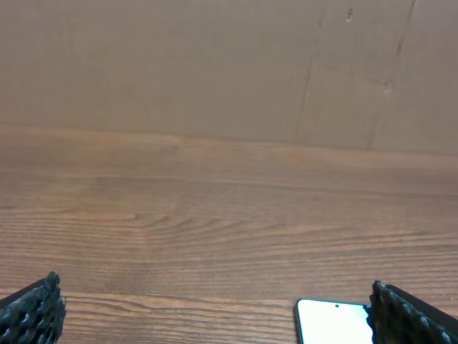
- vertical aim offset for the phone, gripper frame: Down by 0.165 m.
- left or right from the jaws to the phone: Right.
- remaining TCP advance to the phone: 0.126 m.
